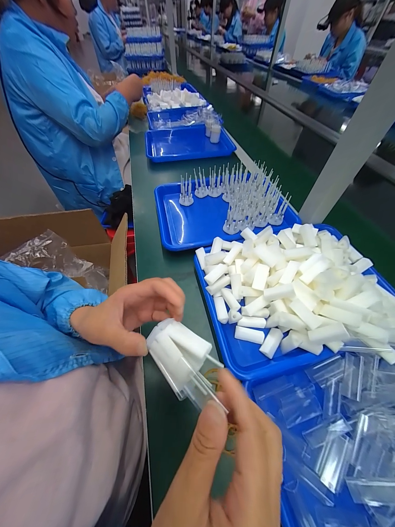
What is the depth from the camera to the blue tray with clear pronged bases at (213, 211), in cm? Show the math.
Edges: (160, 238), (298, 216)
Actual size across the view ≈ 35.5 cm
Apparent size = √((298 - 160)² + (238 - 216)²) = 140 px
Focal length ≈ 180 px
Distance = focal length × actual size / apparent size = 180 × 35.5 / 140 = 45.6 cm
